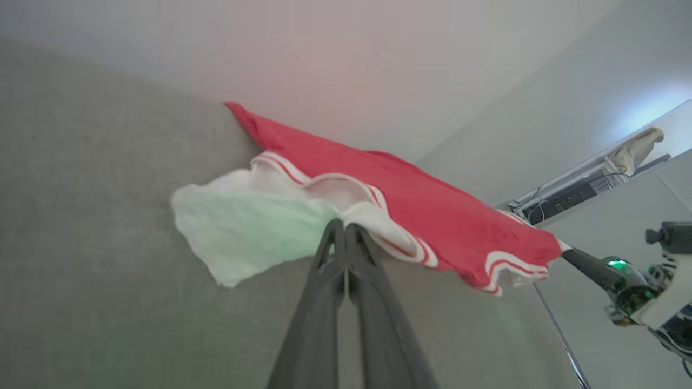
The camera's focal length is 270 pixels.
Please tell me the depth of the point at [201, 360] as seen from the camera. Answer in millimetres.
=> 147 mm
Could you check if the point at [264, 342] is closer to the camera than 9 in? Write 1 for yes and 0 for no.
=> 1
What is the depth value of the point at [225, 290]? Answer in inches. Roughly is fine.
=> 7 in
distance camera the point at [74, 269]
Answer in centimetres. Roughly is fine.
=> 14 cm
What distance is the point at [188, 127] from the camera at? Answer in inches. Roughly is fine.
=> 10 in
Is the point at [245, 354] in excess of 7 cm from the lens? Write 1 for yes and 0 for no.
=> 1
